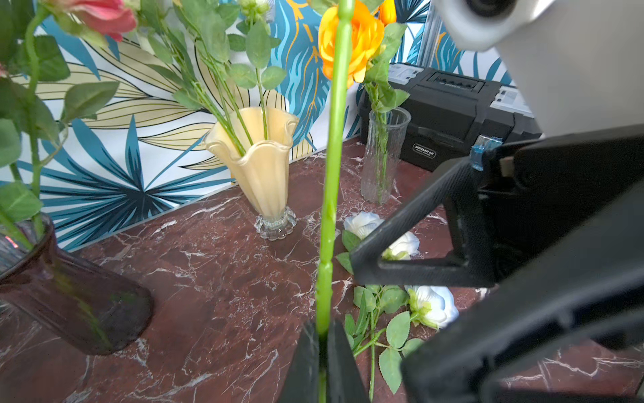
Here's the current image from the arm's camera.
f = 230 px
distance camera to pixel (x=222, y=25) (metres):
0.310
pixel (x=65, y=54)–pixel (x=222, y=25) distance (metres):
0.271
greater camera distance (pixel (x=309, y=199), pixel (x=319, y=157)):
pixel (x=319, y=157)
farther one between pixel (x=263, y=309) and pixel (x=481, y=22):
pixel (x=263, y=309)
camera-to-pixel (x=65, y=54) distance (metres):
0.354
